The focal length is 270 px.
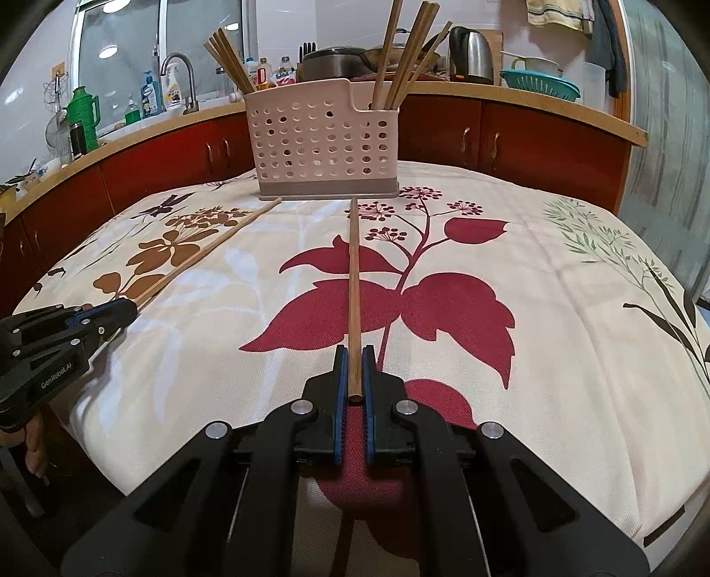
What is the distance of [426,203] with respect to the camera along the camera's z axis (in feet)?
0.996

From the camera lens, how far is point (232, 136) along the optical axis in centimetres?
78.0

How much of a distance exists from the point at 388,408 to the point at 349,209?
24.7 centimetres

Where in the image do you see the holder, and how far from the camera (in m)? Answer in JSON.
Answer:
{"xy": [324, 142], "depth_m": 0.282}

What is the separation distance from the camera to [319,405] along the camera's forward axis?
0.267ft

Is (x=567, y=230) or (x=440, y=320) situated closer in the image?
(x=440, y=320)

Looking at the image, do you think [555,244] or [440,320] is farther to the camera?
[555,244]

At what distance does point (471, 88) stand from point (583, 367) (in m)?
0.668

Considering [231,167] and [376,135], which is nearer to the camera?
[376,135]

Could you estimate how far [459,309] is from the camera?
0.158m

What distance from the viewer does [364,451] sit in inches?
3.78

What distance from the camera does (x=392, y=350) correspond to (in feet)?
0.453

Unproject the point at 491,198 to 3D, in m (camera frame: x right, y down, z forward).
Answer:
(0.181, -0.117, 0.319)

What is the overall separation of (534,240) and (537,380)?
16.9 cm

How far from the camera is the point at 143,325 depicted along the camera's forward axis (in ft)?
0.516

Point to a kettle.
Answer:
[471,58]

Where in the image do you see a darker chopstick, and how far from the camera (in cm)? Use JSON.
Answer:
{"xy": [354, 289], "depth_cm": 17.4}

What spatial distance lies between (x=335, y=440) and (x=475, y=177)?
468 millimetres

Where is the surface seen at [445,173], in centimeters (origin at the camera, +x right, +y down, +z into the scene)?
(15.9, -19.9, 43.9)

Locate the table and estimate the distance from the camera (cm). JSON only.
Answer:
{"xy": [555, 355], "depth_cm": 12.2}

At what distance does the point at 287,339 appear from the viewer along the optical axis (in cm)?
14.7
